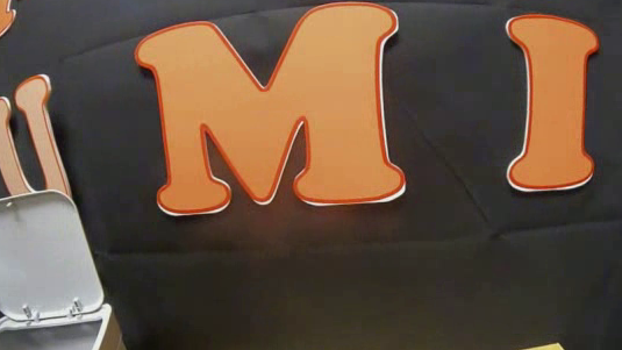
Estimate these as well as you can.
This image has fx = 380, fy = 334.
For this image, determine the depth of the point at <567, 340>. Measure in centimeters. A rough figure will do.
53 centimeters
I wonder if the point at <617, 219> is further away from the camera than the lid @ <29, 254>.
yes
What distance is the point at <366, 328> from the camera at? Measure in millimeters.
573 millimeters
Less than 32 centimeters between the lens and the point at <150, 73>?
no
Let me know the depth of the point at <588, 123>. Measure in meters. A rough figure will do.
0.44 meters
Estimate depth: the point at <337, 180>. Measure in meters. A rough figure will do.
0.51 meters
